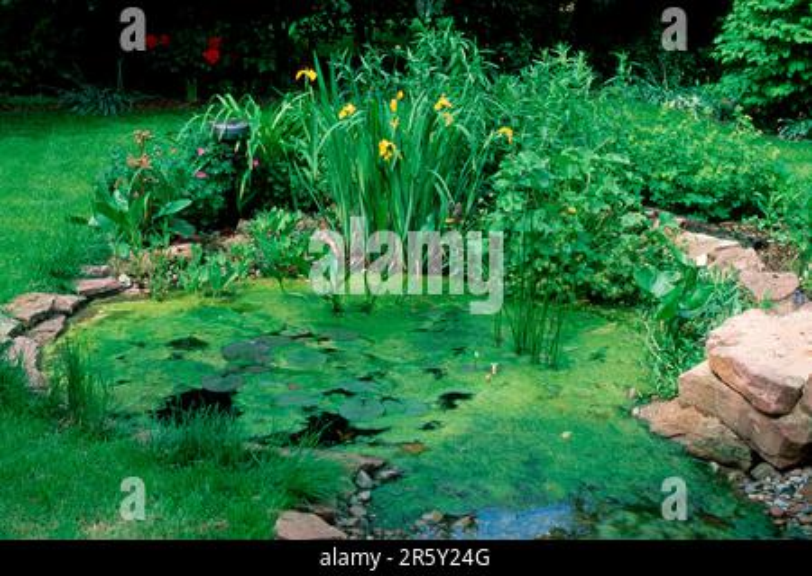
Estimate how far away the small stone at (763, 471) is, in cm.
419.1
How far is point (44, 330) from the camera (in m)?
5.25
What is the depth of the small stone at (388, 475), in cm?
403.1
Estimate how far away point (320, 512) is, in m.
3.66
